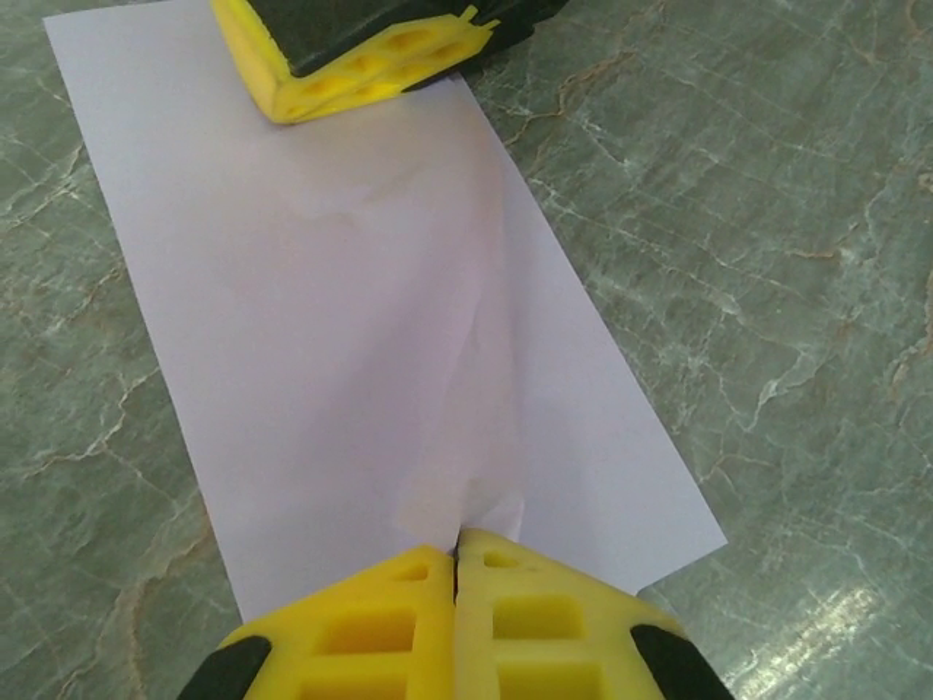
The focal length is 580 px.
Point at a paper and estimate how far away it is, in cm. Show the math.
Position in the image: (394, 365)
Edges: (160, 365), (553, 234)
Span in pixels = sqrt((553 - 160)^2 + (365 - 234)^2) = 414 px
Physical span ≈ 9.9 cm
Distance = focal length * physical span / span in pixels = 580 * 9.9 / 414 = 13.9 cm
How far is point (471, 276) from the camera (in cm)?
14.0
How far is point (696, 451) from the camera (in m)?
0.127
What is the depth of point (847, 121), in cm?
15.7
